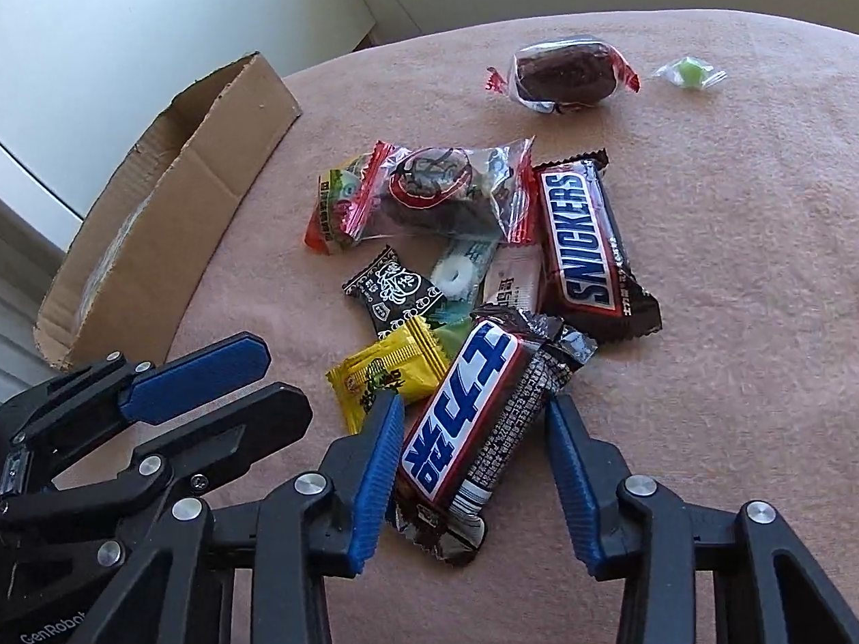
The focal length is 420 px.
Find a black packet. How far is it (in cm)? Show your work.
Position in the image: (392, 291)
Opposite edges: (369, 315), (416, 273)
Size in the image = √((416 − 369)² + (315 − 273)²) = 63 px
Real size ≈ 2.4 cm
Distance = focal length × real size / size in the image = 420 × 2.4 / 63 = 16.0 cm
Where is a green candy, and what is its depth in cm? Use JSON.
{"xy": [689, 73], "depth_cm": 16.8}
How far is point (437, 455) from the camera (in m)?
0.111
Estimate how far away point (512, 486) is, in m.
0.117
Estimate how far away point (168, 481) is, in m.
0.075
